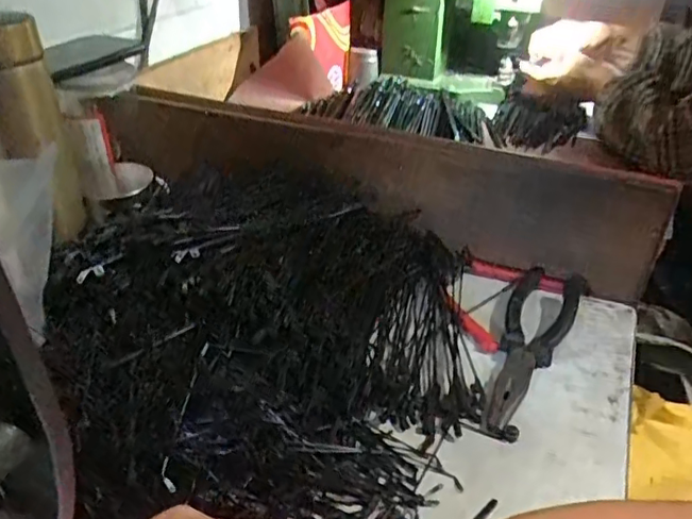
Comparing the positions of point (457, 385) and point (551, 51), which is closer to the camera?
point (457, 385)

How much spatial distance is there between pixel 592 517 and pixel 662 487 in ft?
1.130

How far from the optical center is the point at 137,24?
28.12 inches

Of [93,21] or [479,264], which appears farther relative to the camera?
[93,21]

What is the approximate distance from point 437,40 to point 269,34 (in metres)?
0.250

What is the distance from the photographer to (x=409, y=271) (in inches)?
21.73

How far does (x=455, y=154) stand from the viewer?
541 millimetres

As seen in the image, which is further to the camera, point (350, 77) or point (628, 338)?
point (350, 77)

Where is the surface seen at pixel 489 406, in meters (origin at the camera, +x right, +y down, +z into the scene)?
(0.101, 0.104, 0.429)

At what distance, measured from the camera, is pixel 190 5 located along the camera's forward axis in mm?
796

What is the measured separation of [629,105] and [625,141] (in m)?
0.057

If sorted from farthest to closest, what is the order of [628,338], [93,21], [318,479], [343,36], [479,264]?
[343,36]
[93,21]
[479,264]
[628,338]
[318,479]

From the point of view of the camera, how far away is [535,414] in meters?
0.428

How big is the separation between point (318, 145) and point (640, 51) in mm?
659

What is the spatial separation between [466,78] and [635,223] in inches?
22.18

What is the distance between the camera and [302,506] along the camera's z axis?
1.199ft

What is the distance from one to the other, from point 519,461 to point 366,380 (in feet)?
0.380

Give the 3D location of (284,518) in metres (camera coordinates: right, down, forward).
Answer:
(-0.036, 0.153, 0.360)

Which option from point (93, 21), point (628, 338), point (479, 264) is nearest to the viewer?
point (628, 338)

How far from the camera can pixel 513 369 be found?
0.449 metres

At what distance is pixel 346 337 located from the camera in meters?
0.452

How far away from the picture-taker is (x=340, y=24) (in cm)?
95.2

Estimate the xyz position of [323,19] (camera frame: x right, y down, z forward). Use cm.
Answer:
(-3.4, -36.1, 91.8)
